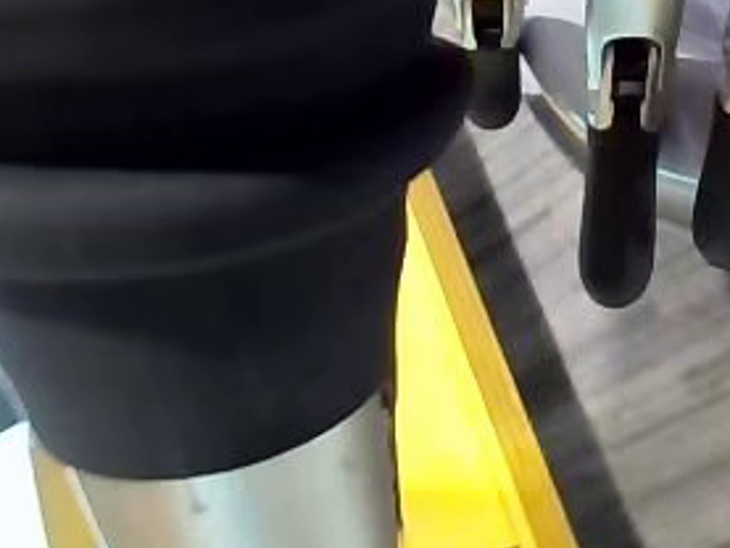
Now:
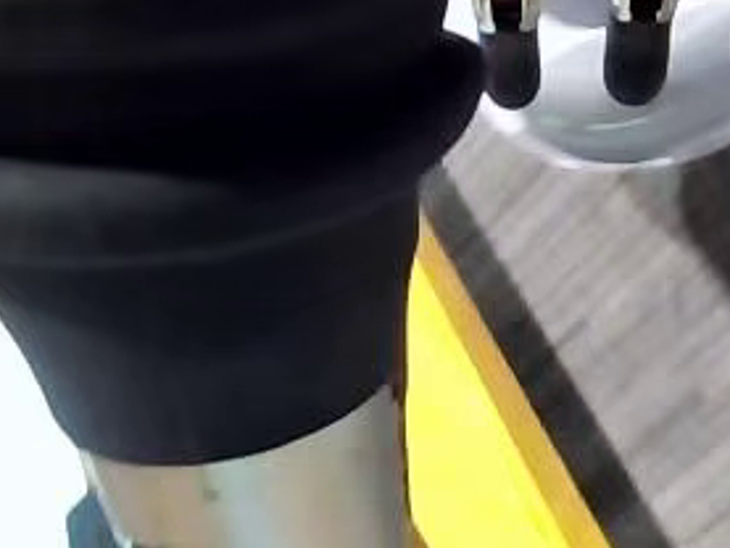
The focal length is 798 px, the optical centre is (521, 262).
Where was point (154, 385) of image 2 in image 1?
on the gripper
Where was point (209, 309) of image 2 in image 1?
on the gripper
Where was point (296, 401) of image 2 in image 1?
on the gripper
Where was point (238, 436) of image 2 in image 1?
on the gripper
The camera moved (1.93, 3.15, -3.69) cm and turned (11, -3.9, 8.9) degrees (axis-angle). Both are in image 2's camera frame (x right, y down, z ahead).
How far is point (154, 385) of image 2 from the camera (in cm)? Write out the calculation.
Match in image 1: it moves with the camera, so can't triangulate
Depth by eye ~ 5.7 cm
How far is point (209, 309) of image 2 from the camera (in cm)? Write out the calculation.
Match in image 1: it moves with the camera, so can't triangulate
Depth by eye ~ 5.5 cm
